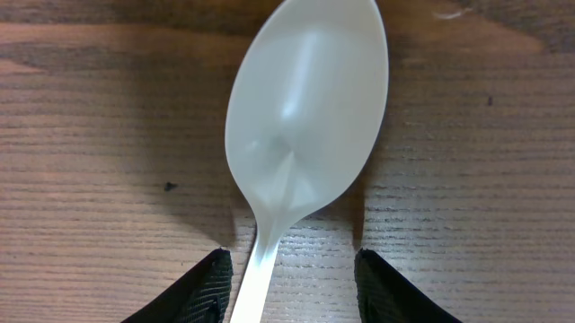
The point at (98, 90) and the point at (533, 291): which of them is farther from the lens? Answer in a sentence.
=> Of the pair the point at (98, 90) and the point at (533, 291), the one farther out is the point at (533, 291).
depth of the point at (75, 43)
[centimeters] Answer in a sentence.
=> The distance between the lens and the point at (75, 43) is 7.9 centimetres.
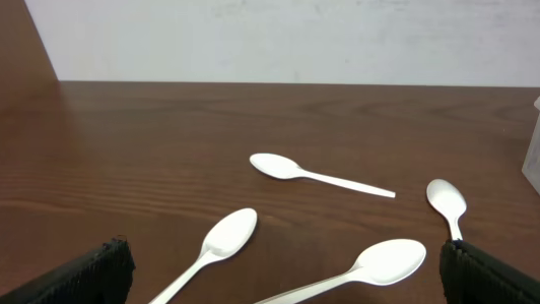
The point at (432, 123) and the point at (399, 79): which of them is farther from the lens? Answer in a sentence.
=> Of the pair the point at (432, 123) and the point at (399, 79), the one farther out is the point at (399, 79).
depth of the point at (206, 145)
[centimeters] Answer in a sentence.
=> The distance between the lens and the point at (206, 145) is 45.2 centimetres.
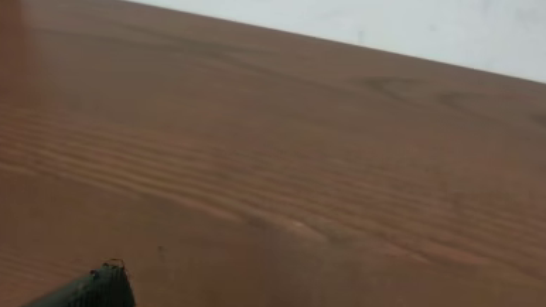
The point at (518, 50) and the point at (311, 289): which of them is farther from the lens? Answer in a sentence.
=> Of the pair the point at (518, 50) and the point at (311, 289), the one farther out is the point at (518, 50).
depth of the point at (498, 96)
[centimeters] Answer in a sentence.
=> The distance between the lens and the point at (498, 96) is 51.3 centimetres.
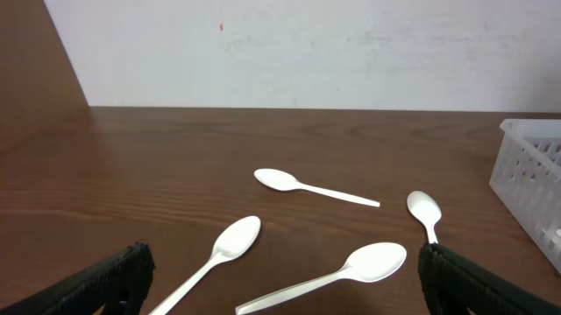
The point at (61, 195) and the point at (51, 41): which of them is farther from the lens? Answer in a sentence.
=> Of the pair the point at (61, 195) and the point at (51, 41), the one farther out is the point at (51, 41).
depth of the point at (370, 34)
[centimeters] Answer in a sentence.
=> The distance between the lens and the point at (370, 34) is 51.2 centimetres.
